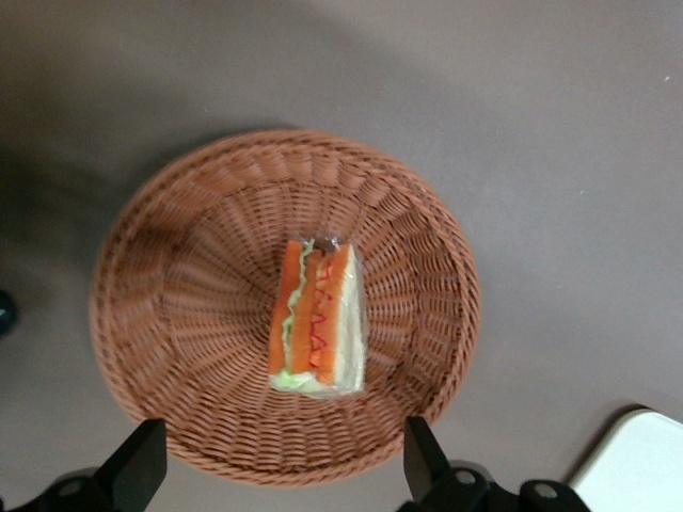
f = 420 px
From the viewpoint of this photo, the tray at pixel (641, 470) is 45.3 centimeters away.
The photo places the basket at pixel (192, 277) at a depth of 33.0 centimeters.
As for the sandwich at pixel (318, 320) and the spot at pixel (47, 162), the farther away is the spot at pixel (47, 162).
Straight-line distance, the tray at pixel (641, 470) to the sandwich at pixel (318, 320): 44.0 centimeters.
The basket at pixel (192, 277) lies at a distance from the spot at pixel (495, 333) of about 27.7 centimeters.
The z-distance from the camera to the spot at pixel (649, 376) is 42.5 centimeters.
